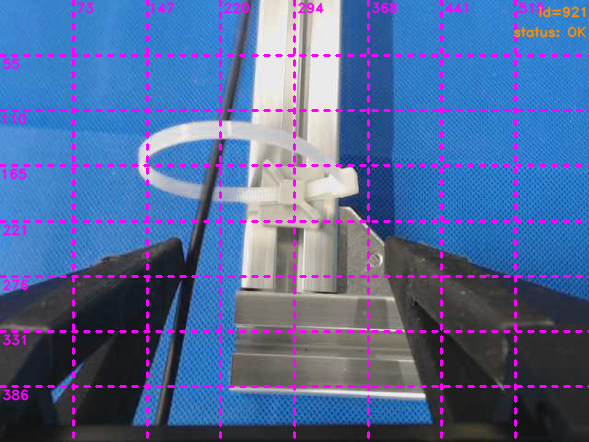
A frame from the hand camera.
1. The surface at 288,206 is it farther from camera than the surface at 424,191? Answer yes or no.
no
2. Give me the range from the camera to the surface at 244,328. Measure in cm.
18.2 cm
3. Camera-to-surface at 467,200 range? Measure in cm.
21.7 cm
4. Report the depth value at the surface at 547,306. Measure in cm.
9.2 cm
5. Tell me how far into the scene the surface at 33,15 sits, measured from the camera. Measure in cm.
24.5 cm
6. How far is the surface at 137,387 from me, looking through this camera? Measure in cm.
12.9 cm
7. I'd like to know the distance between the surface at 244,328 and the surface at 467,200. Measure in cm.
9.5 cm
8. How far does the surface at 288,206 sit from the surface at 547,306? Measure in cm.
10.0 cm
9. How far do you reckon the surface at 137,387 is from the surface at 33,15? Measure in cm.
18.3 cm
